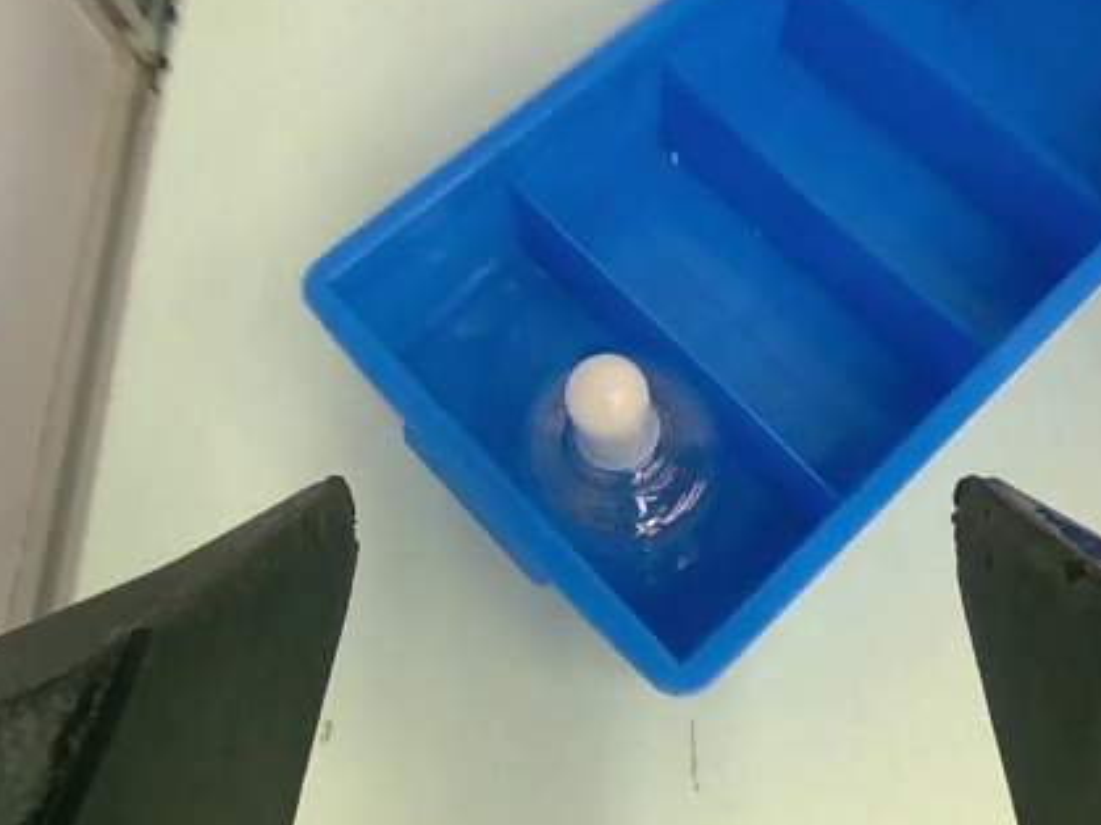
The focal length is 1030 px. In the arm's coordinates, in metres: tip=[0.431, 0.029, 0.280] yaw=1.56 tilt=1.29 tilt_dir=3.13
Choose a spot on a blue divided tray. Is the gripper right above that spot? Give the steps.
Blue divided tray: pixel (923, 1)
Spot straight below the gripper: (658, 684)
Gap right in the picture ~ 0.130 m
Gap up in the picture ~ 0.330 m
Picture right, in the arm's axes = (cos(yaw), sin(yaw)) = (cos(1.56), sin(1.56)) = (0.011, 1.000)
Picture up, in the arm's axes = (-sin(yaw), cos(yaw)) = (-1.000, 0.011)
Move = gap right * picture right + gap up * picture up = 0.130 * (0.011, 1.000) + 0.330 * (-1.000, 0.011) = (-0.329, 0.134) m
Goal = tip + move = (0.431, 0.029) + (-0.329, 0.134) = (0.102, 0.163) m
Length of the move = sqrt((-0.329)**2 + 0.134**2) = 0.355 m
Lined up (within 0.02 m)? 0.355 >= 0.02, so no
